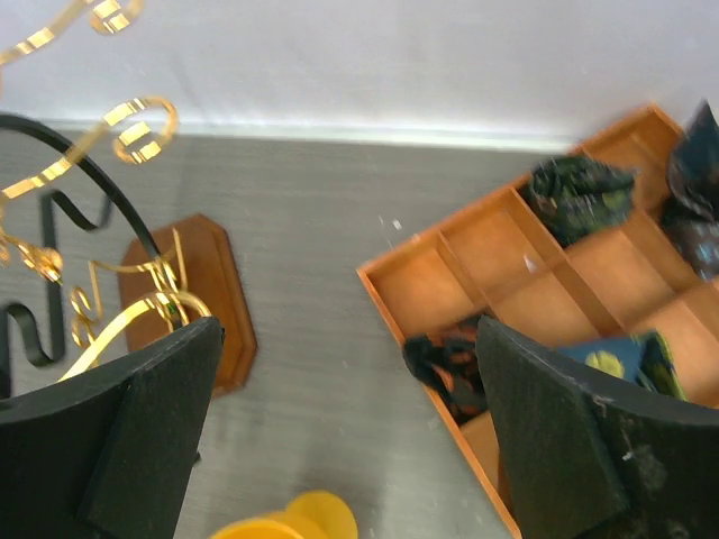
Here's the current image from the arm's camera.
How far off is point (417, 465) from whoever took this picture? 0.406 metres
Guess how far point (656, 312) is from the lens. 0.409 metres
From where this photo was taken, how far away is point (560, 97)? 0.452 metres
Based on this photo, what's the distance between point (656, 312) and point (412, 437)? 0.256 metres
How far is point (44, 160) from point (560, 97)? 0.664 metres
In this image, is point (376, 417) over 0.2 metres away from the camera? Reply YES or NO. YES
